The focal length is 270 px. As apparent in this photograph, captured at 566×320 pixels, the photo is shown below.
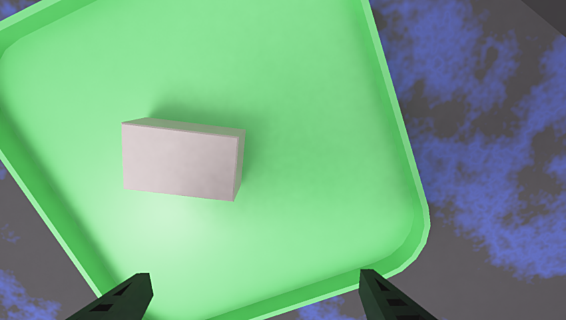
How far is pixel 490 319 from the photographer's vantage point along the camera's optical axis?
0.495ft

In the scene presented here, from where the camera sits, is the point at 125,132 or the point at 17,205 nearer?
the point at 125,132

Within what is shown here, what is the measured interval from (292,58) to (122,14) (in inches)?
2.81

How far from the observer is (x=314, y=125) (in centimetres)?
12.0

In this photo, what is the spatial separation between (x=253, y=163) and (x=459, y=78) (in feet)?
0.325

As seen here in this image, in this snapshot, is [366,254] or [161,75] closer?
[161,75]

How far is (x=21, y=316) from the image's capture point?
0.497ft

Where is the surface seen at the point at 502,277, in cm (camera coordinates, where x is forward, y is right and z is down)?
(14.4, 11.9, 6.3)

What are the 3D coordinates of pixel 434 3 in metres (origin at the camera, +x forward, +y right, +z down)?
(0.110, 0.062, -0.065)

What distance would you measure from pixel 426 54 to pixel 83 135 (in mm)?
157

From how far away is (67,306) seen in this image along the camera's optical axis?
150 mm

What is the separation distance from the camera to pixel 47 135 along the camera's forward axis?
121mm

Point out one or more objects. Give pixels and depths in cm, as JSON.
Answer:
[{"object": "block", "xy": [182, 158], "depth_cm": 10.3}, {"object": "tray", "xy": [225, 72], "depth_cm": 11.4}]

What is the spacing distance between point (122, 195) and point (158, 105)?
0.160 feet

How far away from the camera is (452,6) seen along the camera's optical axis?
0.110m

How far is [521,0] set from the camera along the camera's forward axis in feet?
0.360

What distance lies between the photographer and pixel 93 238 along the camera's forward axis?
135 millimetres

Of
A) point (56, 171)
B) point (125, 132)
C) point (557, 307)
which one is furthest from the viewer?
point (557, 307)
